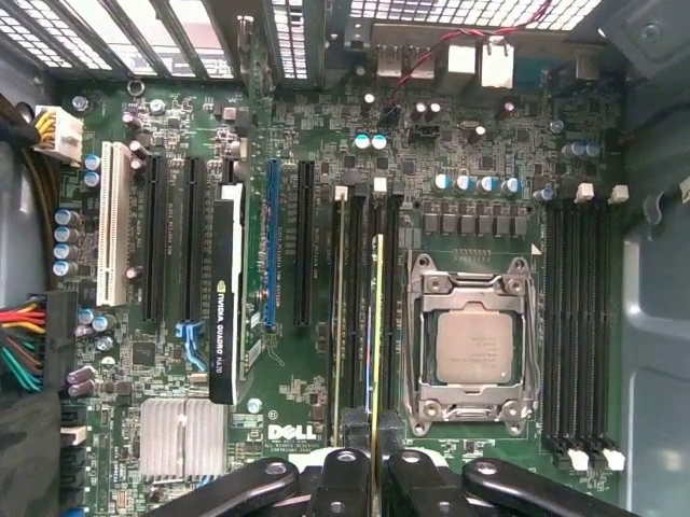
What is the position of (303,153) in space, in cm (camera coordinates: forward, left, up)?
(24.1, 2.2, 6.3)

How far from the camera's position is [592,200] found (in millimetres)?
236

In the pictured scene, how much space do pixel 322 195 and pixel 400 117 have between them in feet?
0.204

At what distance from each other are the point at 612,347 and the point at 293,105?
0.233 meters

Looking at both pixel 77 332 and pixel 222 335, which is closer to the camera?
pixel 222 335

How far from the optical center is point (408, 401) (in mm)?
242

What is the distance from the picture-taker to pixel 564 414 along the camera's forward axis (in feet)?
0.798

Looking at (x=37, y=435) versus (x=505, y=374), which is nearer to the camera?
(x=37, y=435)

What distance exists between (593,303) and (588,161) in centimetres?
8.4

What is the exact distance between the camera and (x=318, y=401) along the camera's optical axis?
9.43 inches

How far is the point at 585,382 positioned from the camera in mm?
245

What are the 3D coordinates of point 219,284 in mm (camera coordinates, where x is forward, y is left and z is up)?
(169, 49, -8)

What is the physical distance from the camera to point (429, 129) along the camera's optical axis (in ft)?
0.782

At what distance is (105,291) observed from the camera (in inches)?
8.62

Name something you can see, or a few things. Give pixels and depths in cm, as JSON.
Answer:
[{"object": "black graphics card", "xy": [224, 292], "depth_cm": 16.9}, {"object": "silver heat sink", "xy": [183, 435], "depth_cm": 22.5}, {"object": "processor socket", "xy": [474, 345], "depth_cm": 23.8}]

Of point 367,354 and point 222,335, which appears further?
point 367,354

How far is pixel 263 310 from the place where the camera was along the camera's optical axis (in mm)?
213

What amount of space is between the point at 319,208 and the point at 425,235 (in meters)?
0.062
